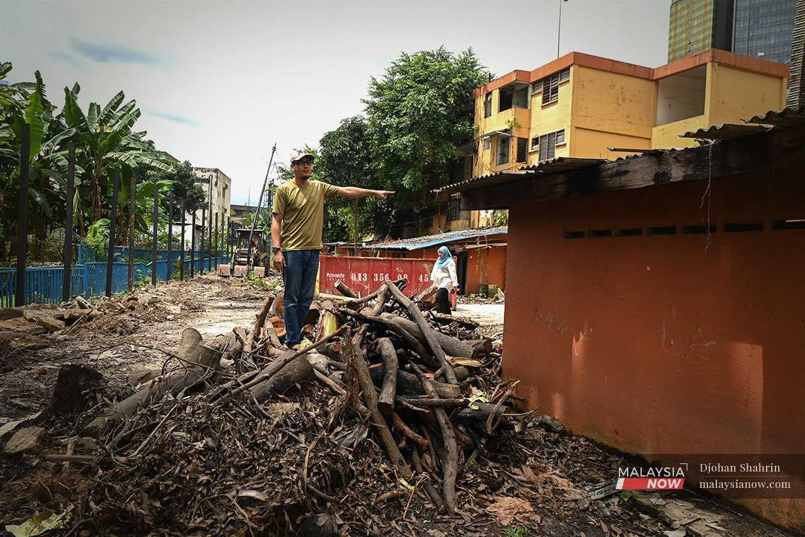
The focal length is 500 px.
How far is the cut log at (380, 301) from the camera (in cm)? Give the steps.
Edge pixels: (385, 283), (373, 315)
Physical size ≈ 42.4 cm
Size in pixels = √((385 - 373)² + (315 - 283)²) = 34 px
Distance = focal length × physical size / size in pixels = 500 × 42.4 / 34 = 623.5 cm
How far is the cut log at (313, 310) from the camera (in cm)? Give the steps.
Edge pixels: (317, 299), (311, 324)
Physical size ≈ 35.3 cm
Size in pixels = √((317 - 311)² + (324 - 299)²) = 26 px
Distance = focal length × physical size / size in pixels = 500 × 35.3 / 26 = 678.8 cm
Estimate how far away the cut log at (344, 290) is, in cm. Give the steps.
Edge pixels: (336, 281), (356, 298)
Physical size ≈ 41.0 cm
Size in pixels = √((356 - 336)² + (298 - 281)²) = 26 px
Distance = focal length × physical size / size in pixels = 500 × 41.0 / 26 = 788.5 cm
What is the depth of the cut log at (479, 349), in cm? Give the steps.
Edge pixels: (465, 342), (492, 342)
Physical size ≈ 34.9 cm
Size in pixels = 492 - 465 = 27 px
Distance = focal length × physical size / size in pixels = 500 × 34.9 / 27 = 646.3 cm
